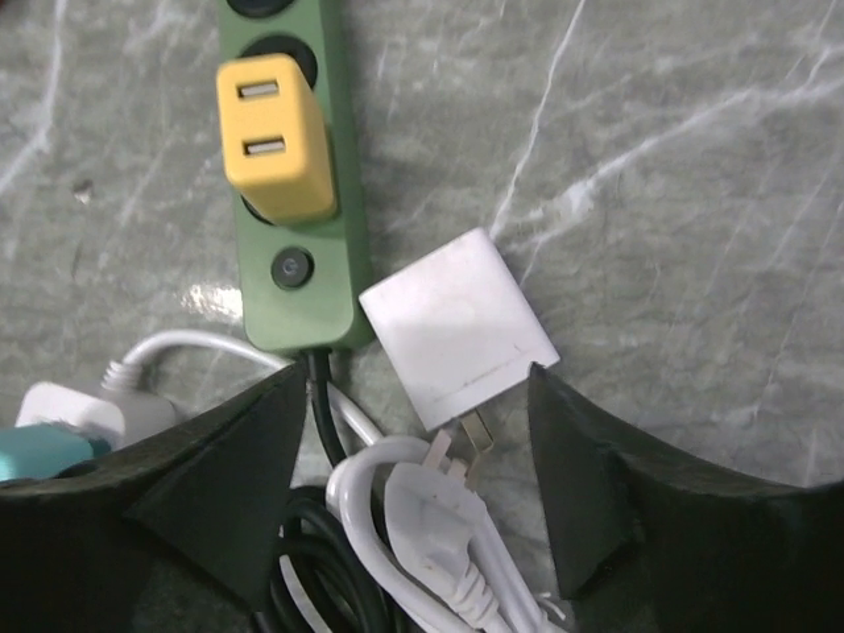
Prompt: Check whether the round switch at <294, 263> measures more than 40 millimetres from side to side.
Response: No

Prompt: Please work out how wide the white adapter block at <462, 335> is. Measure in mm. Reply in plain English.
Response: From the image, the width of the white adapter block at <462, 335> is estimated at 51 millimetres.

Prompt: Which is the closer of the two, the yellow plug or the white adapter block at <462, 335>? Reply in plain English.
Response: Comparing the yellow plug with the white adapter block at <462, 335>, the nearer to the camera is the yellow plug.

